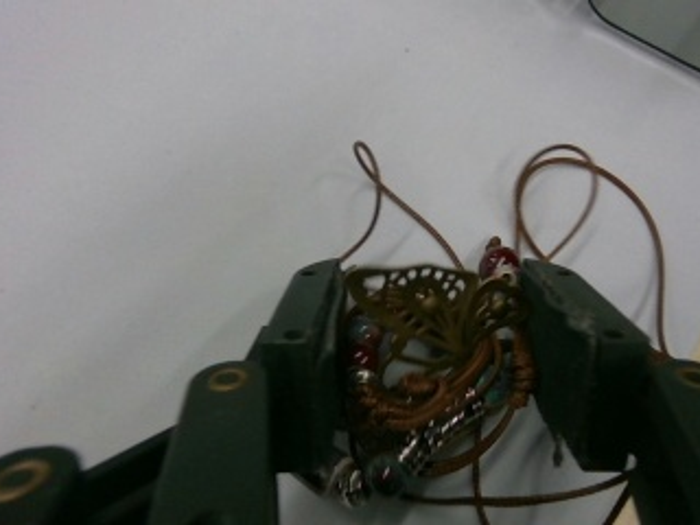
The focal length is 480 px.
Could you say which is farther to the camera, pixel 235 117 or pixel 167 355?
pixel 235 117

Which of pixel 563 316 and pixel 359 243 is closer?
pixel 563 316

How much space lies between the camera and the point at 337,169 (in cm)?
13.3

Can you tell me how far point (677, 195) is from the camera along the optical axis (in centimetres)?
12.3

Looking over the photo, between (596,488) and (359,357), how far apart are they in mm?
62

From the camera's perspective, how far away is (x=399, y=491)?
8.0 centimetres

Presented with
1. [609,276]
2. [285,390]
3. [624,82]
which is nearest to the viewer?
[285,390]

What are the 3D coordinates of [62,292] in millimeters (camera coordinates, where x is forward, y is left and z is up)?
(127, 73, -8)

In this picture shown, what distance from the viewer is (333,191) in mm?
131

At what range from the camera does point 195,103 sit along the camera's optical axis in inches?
5.69

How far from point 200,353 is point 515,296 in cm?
7.6

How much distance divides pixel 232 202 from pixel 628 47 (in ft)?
0.428

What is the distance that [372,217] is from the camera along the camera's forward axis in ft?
0.418

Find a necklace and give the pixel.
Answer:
[427,344]

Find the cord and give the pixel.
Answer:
[558, 176]

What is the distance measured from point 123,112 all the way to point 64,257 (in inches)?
1.82

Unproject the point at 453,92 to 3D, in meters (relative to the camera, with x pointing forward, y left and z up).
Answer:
(0.140, -0.031, 0.051)

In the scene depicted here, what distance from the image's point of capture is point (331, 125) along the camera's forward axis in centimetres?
13.8

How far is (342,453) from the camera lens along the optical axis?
8.4 cm
